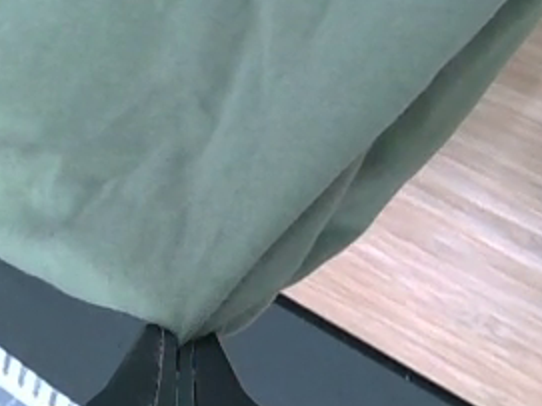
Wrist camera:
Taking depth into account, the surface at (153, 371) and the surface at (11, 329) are 29.8 cm apart.
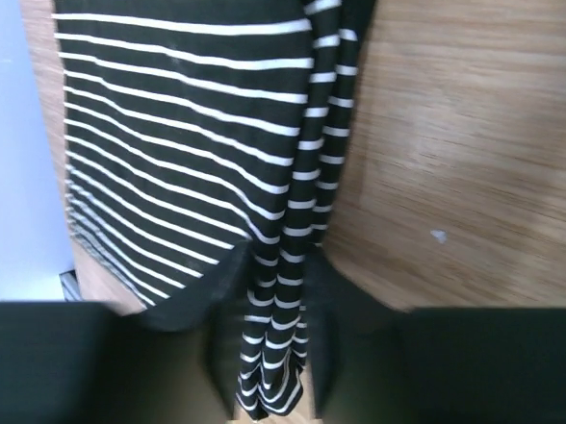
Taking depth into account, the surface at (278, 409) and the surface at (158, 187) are 11.4 cm apart.
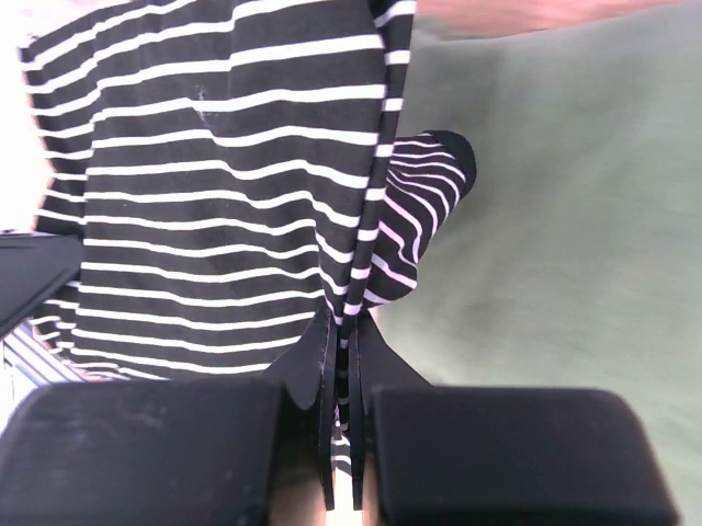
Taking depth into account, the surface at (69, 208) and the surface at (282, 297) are 10.5 cm apart.
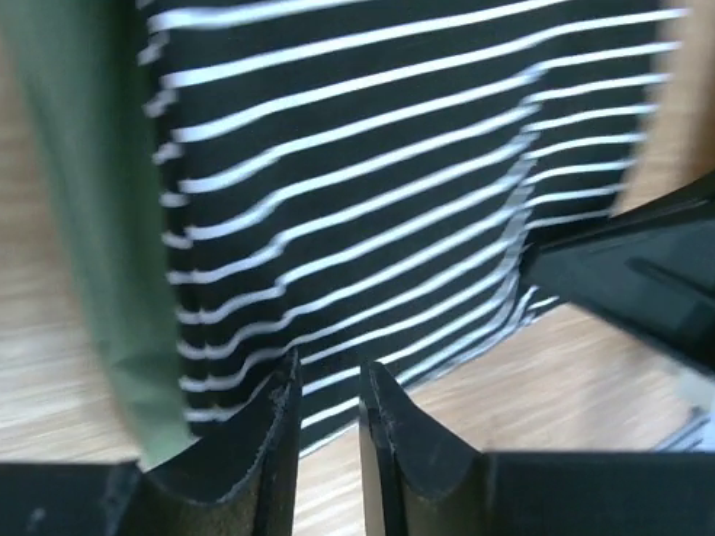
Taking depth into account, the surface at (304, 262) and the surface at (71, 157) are 6.6 cm apart.
